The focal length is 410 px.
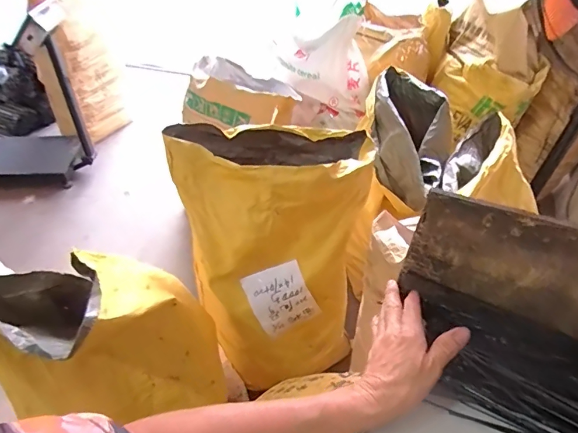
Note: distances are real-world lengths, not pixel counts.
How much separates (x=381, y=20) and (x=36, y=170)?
5.211ft

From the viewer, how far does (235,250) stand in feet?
2.71

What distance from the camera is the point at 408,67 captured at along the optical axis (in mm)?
1428

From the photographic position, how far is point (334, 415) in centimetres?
33.9

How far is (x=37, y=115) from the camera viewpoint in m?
2.07

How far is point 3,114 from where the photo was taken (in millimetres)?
1984

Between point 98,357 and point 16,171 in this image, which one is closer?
point 98,357

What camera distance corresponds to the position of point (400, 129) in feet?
3.57

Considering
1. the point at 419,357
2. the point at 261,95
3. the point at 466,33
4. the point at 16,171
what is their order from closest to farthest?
the point at 419,357, the point at 261,95, the point at 466,33, the point at 16,171

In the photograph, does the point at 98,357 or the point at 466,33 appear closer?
the point at 98,357

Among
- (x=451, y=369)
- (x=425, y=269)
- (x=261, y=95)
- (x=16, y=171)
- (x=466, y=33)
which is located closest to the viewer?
(x=451, y=369)

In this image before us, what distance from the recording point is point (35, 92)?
2064 mm

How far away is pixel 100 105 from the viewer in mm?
2043

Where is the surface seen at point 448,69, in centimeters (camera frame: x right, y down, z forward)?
(57.1, -52.6, 153.9)

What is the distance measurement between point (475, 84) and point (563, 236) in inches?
48.67

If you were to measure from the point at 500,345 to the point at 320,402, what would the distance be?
205 millimetres

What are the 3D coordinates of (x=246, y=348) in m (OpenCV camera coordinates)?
(-0.102, 0.315, 0.960)

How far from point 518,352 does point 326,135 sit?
0.59 metres

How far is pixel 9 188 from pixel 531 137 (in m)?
2.11

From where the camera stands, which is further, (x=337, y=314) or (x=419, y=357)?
(x=337, y=314)

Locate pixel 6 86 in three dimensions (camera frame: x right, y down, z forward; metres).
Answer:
(-1.378, -0.634, 1.991)

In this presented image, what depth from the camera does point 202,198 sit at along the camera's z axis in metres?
0.82

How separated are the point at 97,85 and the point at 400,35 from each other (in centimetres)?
140.2
